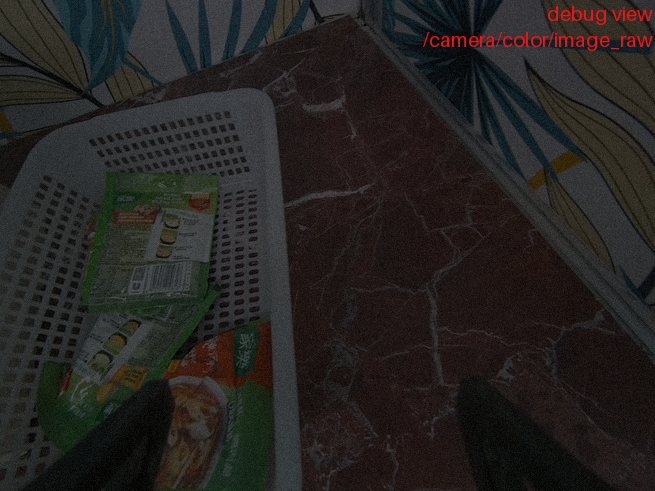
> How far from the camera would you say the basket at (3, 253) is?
27.1 centimeters
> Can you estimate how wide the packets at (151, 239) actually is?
12.6 centimeters
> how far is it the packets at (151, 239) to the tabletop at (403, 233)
28.0 centimeters
